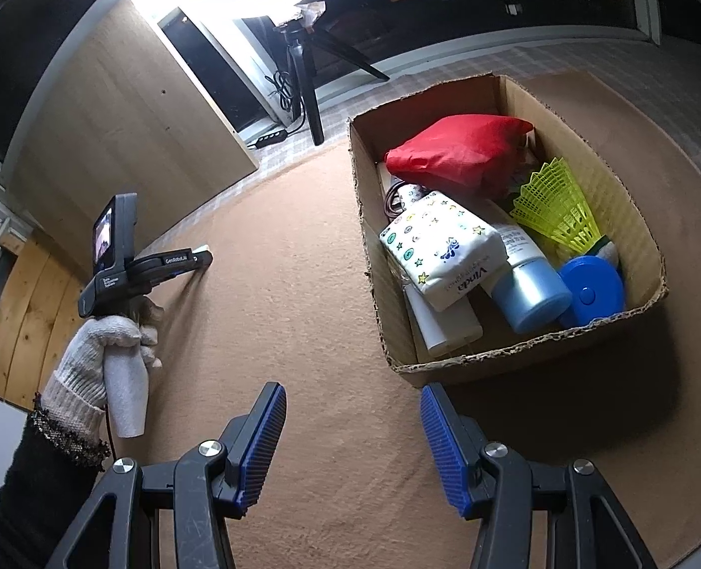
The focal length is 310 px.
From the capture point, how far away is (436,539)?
0.136 metres

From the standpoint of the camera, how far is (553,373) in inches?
6.22

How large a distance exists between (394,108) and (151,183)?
437 mm

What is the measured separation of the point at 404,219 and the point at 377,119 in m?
0.149

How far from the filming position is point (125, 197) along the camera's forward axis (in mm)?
252

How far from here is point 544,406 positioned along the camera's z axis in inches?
5.96

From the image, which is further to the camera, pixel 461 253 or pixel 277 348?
pixel 277 348

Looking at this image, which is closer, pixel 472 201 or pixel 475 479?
pixel 475 479

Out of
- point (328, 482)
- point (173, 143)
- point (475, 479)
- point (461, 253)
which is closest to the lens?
point (475, 479)

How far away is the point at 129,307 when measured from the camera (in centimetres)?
26.0

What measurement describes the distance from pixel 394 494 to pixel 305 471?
2.76 inches

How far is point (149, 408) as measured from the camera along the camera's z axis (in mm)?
310

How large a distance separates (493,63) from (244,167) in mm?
441

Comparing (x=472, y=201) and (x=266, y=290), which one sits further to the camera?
(x=266, y=290)

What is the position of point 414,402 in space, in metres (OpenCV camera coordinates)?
(0.042, 0.077, 0.191)

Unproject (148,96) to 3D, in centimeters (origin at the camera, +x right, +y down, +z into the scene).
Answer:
(-31.2, -30.2, 34.0)

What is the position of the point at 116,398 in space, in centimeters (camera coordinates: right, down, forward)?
(-23.0, 10.6, 22.3)

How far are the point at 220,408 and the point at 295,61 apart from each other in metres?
0.445

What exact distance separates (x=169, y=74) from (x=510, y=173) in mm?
467

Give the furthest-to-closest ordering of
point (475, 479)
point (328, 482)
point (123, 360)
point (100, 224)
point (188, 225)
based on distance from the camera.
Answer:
1. point (188, 225)
2. point (100, 224)
3. point (123, 360)
4. point (328, 482)
5. point (475, 479)

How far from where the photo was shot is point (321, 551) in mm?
157

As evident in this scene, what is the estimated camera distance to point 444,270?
0.157 meters

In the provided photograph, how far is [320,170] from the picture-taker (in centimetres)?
36.9
